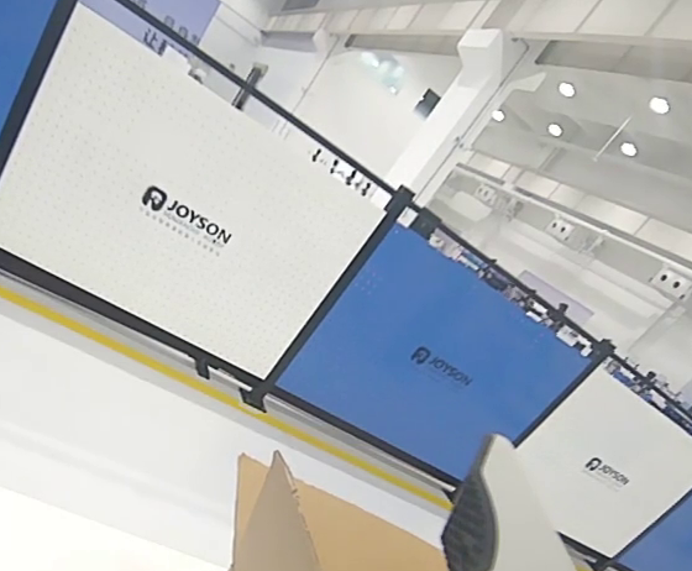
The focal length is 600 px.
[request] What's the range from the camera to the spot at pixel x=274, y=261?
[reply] 2.64 m
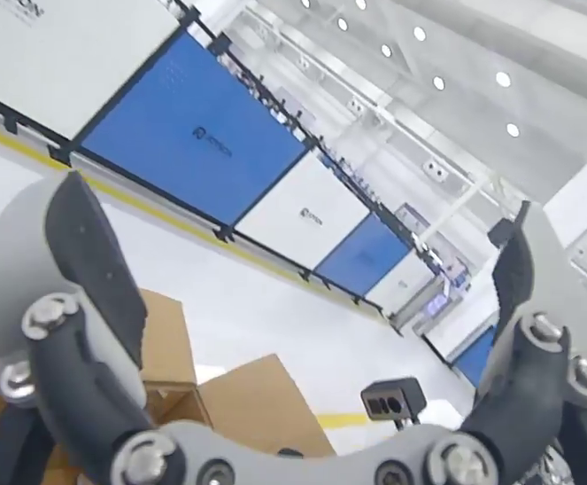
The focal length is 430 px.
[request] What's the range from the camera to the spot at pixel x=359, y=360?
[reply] 4.14 m
